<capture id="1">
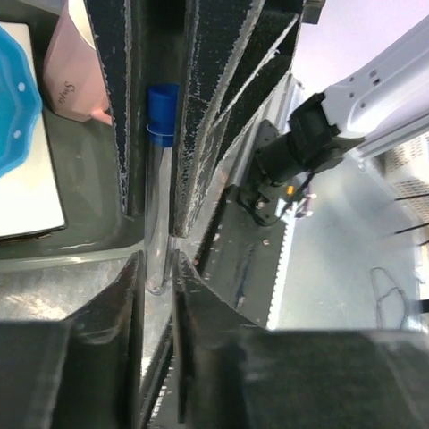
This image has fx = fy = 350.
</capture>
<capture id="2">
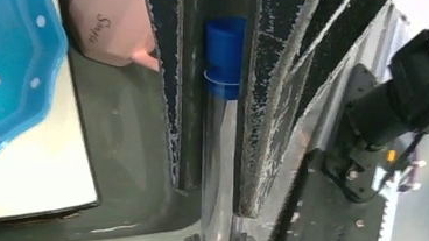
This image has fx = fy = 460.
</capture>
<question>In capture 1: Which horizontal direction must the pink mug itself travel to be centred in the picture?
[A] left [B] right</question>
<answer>[B] right</answer>
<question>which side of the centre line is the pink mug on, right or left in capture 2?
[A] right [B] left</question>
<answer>[B] left</answer>
